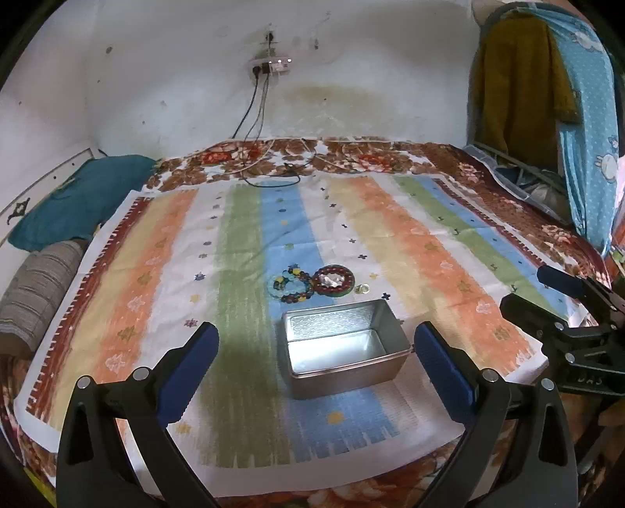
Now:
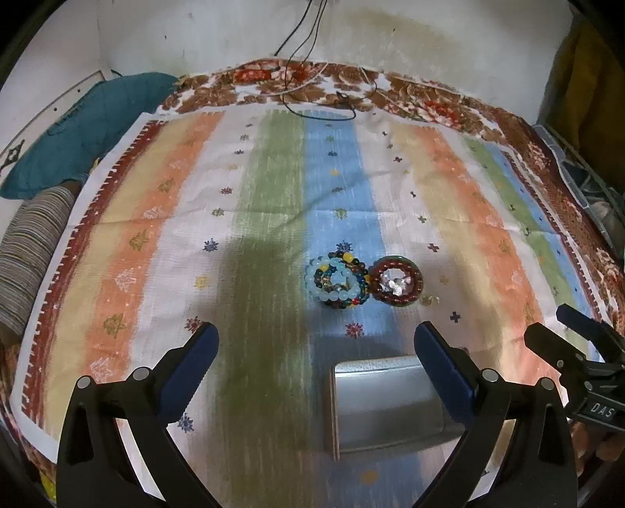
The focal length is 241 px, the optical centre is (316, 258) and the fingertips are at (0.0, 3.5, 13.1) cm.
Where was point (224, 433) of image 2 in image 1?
[213, 390]
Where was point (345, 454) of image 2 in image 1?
[311, 399]
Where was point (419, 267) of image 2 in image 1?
[350, 269]
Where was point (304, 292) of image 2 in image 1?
[267, 295]
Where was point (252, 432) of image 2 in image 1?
[234, 386]
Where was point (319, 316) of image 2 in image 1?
[279, 308]
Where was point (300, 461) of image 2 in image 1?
[274, 406]
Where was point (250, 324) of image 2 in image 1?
[230, 316]
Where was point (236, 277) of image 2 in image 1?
[219, 292]
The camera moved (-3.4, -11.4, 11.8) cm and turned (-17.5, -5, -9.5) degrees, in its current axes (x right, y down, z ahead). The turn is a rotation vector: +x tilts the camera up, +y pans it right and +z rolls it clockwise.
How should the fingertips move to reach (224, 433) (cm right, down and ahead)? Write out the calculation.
In image 1: (213, 390)
Lens distortion: too large to triangulate
Estimated depth ≈ 18.2 cm
Right of the camera ≈ -9.3 cm
Down from the camera ≈ 17.8 cm
From the fingertips = (right, down, depth) - fingertips = (-9.3, 17.8, 18.2) - (0.0, 3.5, 13.1) = (-9.3, 14.3, 5.1) cm
Between the fingers? no
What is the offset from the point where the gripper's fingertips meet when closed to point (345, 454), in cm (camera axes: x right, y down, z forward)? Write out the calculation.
In image 1: (311, 399)
Lens distortion: too large to triangulate
Estimated depth ≈ 18.4 cm
Right of the camera ≈ 2.9 cm
Down from the camera ≈ 20.0 cm
From the fingertips = (right, down, depth) - fingertips = (2.9, 20.0, 18.4) - (0.0, 3.5, 13.1) = (2.9, 16.5, 5.3) cm
Between the fingers? no
